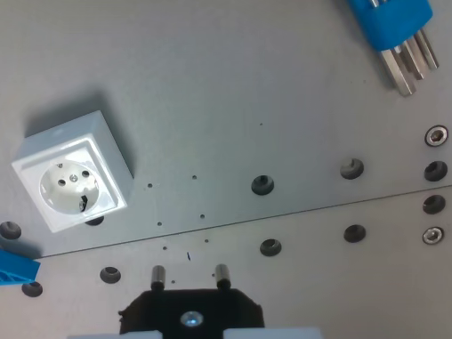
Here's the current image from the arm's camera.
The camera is 38 centimetres above the table.
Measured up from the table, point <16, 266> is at 2 centimetres.
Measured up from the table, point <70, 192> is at 3 centimetres.
